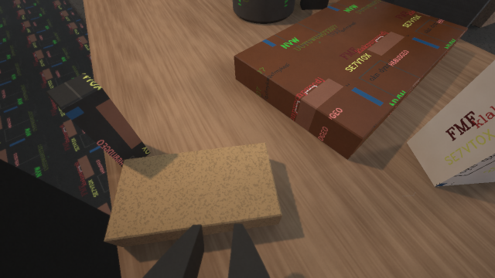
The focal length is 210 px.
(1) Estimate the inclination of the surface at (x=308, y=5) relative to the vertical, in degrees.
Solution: 1
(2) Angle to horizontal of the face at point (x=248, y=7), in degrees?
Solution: 90
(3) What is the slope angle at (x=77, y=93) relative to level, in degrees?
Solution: 1
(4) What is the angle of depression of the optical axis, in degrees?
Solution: 54
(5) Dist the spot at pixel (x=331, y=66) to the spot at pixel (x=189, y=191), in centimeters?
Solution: 14.9
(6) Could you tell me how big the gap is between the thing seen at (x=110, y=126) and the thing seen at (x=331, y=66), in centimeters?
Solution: 10.3
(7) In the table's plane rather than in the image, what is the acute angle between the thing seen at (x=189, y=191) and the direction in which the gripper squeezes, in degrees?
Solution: 7
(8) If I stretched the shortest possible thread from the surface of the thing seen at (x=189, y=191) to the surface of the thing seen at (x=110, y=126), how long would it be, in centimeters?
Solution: 0.6
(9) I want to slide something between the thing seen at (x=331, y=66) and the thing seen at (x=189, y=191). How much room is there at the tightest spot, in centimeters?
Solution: 4.3
